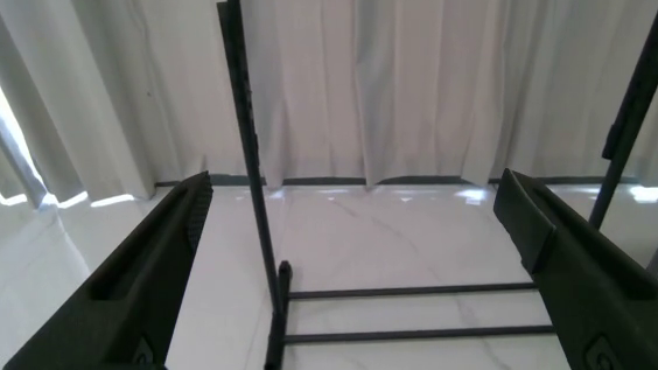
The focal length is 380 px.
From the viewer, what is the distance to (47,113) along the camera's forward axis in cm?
129.0

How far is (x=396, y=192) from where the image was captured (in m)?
1.48

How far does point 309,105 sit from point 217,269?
2.160ft

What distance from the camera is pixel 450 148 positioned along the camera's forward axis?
1.46m

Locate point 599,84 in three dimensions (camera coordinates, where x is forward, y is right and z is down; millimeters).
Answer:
(1279, 910, -338)

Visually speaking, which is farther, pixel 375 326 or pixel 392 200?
pixel 392 200

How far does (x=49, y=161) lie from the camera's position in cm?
136.4

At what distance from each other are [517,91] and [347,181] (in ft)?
2.24

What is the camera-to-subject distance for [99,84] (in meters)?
1.23

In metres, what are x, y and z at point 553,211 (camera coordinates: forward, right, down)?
(0.178, 0.106, 0.013)

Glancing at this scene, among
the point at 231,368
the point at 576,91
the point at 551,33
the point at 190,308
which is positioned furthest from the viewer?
the point at 576,91

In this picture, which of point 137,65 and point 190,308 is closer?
point 190,308

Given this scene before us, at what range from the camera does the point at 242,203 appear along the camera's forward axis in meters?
1.43

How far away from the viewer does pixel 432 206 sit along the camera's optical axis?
139.1 centimetres

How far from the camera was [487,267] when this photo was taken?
1.10 meters

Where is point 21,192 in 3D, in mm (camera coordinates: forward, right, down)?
(1452, -1203, 27)

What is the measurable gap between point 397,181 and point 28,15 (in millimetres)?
1326

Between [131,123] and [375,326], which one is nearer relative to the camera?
[375,326]

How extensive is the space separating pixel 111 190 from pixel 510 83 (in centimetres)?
150.9

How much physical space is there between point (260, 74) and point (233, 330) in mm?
819

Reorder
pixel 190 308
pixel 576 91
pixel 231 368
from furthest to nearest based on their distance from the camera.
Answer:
pixel 576 91 > pixel 190 308 > pixel 231 368

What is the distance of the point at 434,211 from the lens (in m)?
1.35

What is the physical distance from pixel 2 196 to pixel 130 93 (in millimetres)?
678
